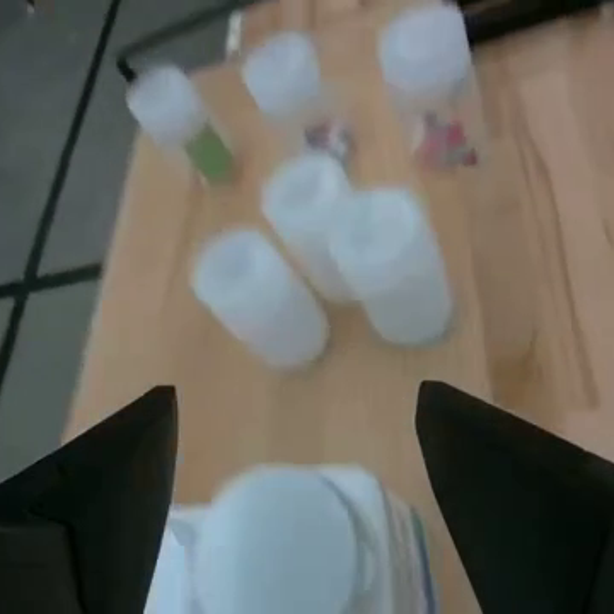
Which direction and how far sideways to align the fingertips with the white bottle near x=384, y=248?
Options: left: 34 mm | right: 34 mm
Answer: right: 34 mm
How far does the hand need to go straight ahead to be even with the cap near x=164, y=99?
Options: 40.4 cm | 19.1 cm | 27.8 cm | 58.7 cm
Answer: 19.1 cm
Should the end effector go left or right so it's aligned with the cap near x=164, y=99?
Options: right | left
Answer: left
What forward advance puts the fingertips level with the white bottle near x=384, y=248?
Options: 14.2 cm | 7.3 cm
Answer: 7.3 cm
